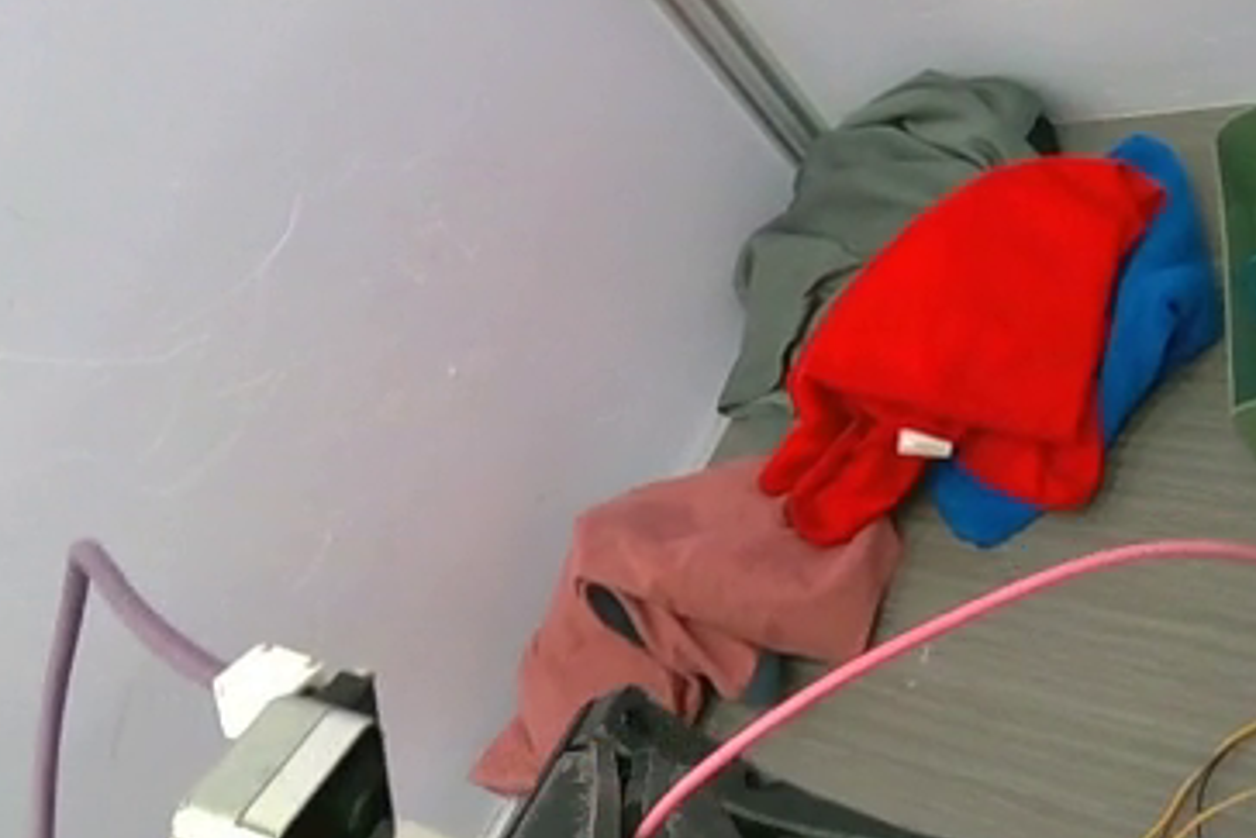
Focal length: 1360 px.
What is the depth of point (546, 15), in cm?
84.6
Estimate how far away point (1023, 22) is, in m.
0.791
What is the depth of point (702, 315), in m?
0.971
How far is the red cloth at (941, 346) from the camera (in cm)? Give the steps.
True size ≈ 14.9 cm
Endpoints: (823, 321), (1096, 380)
Size in pixels = √((1096 - 823)² + (380 - 321)²) = 279 px
Distance = focal length × true size / size in pixels = 1360 × 14.9 / 279 = 72.6 cm
